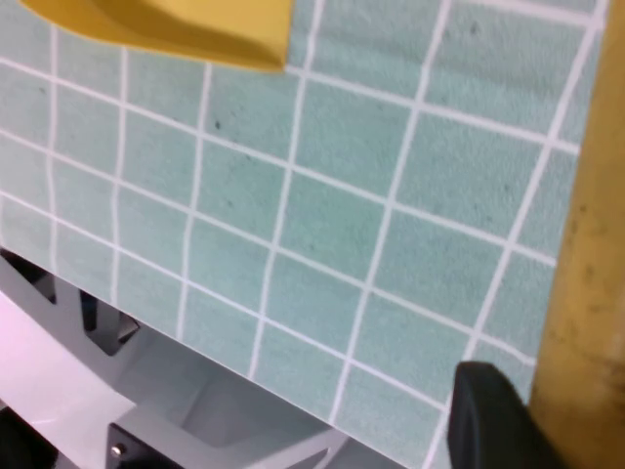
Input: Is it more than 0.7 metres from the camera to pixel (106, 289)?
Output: No.
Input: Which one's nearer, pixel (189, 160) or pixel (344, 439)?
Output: Pixel (189, 160) is in front.
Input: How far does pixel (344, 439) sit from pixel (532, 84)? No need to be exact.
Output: I get 0.32 metres.
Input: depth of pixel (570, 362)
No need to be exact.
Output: Close to 0.09 metres.
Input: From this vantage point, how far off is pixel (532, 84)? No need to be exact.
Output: Estimated at 0.20 metres.
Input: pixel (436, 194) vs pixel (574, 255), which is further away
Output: Pixel (436, 194).
